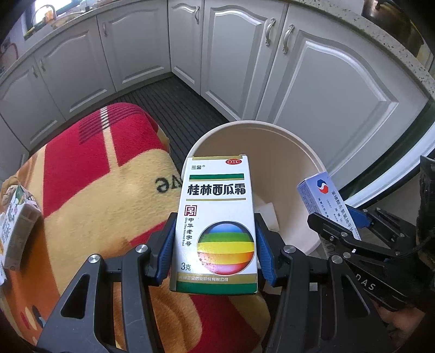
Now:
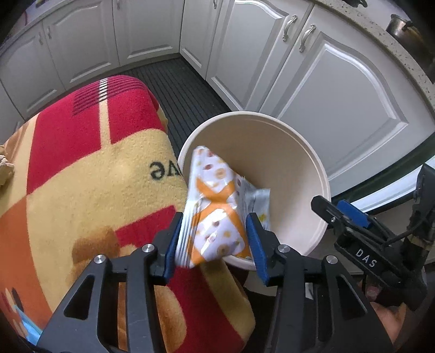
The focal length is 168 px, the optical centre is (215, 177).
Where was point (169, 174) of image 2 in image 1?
[173, 187]
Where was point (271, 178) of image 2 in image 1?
[274, 183]
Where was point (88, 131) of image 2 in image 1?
[96, 157]
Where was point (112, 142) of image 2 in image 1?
[119, 165]
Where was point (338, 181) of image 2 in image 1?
[342, 173]
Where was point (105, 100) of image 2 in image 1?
[108, 128]
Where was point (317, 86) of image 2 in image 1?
[306, 84]
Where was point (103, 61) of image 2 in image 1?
[99, 88]
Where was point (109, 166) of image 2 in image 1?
[120, 185]
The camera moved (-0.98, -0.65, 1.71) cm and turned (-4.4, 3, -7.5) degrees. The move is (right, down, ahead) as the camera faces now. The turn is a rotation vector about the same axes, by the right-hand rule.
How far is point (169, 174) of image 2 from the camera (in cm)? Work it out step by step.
Match in image 1: (173, 187)
Lens distortion: small
Corrected for the turn = (173, 187) rotated by (4.4, -3, 7.5) degrees = (163, 168)
Parallax in x = 163 - 169 = -6 px, too small to triangulate
Depth by eye ~ 14.8 cm
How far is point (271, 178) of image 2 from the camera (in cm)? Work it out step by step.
Match in image 1: (274, 183)
Lens distortion: small
Corrected for the turn = (274, 183) rotated by (4.4, -3, 7.5) degrees = (264, 177)
Parallax in x = 264 - 271 = -7 px, too small to triangulate
Depth by eye ~ 41.0 cm
